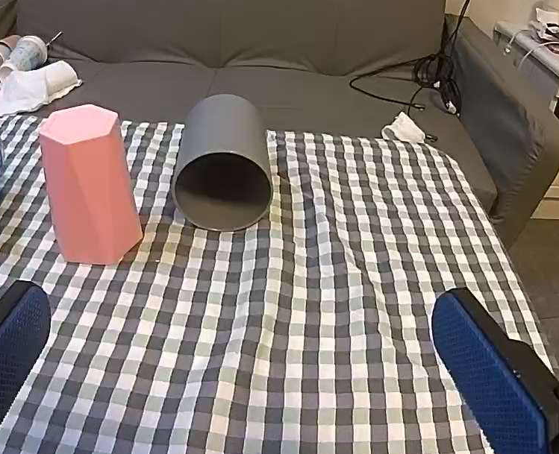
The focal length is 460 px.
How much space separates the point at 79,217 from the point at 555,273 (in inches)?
46.01

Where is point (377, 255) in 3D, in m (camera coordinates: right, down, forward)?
(0.073, 0.022, 0.340)

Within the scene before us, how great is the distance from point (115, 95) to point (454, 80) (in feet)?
2.644

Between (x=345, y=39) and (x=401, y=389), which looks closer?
(x=401, y=389)

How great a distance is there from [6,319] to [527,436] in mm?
102

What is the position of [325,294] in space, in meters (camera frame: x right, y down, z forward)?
(0.031, 0.045, 0.307)

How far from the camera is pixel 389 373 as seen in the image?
25.9 centimetres

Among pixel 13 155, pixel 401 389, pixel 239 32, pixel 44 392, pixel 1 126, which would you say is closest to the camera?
pixel 44 392

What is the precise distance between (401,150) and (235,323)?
10.42 inches

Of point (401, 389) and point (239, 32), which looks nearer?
point (401, 389)

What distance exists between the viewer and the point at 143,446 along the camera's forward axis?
0.211 metres

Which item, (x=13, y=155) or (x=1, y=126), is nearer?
(x=13, y=155)

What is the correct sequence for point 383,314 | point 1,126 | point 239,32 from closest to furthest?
point 383,314 → point 1,126 → point 239,32

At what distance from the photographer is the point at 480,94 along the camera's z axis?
0.916 m

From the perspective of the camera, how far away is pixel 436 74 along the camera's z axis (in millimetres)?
1098

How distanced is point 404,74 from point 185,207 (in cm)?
95.7

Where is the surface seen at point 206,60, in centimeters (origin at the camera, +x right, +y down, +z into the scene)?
(-18.4, -42.2, 110.3)

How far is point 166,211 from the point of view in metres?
0.354

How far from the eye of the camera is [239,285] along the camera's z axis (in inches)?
12.02

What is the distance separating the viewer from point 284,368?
0.261 m

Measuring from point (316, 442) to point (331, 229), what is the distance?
0.164 metres

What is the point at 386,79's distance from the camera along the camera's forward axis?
1.106 meters

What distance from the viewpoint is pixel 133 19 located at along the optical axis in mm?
1046
